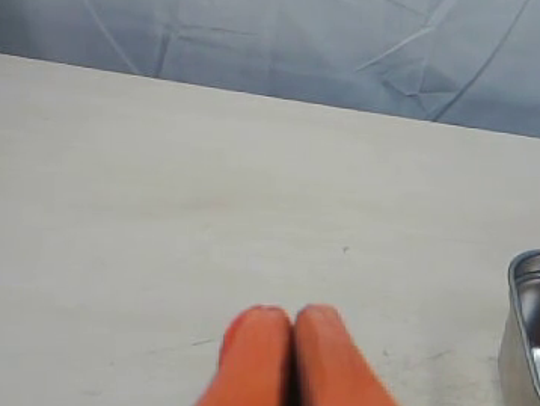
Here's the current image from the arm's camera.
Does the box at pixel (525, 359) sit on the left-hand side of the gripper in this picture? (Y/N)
N
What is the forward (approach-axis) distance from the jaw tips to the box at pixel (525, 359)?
19.3 cm
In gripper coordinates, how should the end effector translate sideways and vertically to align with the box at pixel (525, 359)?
11.1 cm to the right, 13.3 cm down
